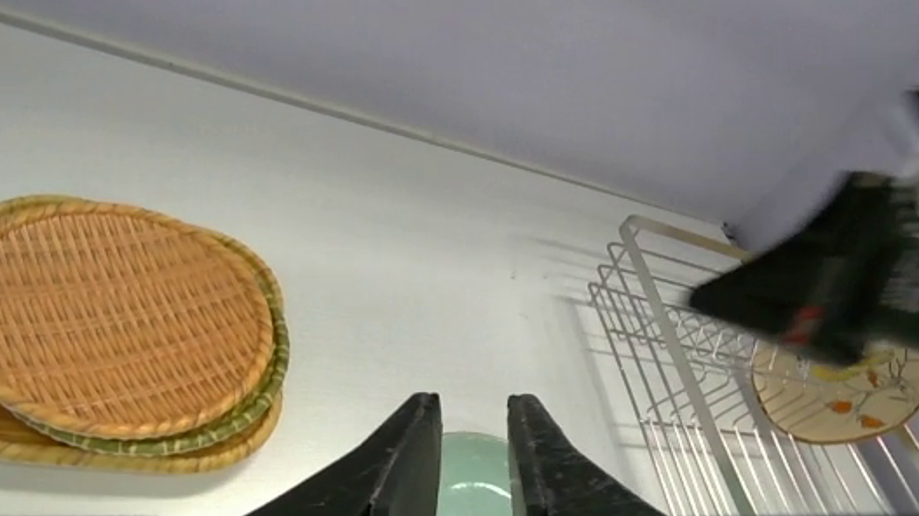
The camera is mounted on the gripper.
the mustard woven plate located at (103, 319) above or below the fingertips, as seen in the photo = above
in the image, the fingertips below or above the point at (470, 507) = above
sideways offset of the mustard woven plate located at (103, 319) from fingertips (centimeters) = 23.7 to the left
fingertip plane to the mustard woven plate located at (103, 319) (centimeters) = 18.7
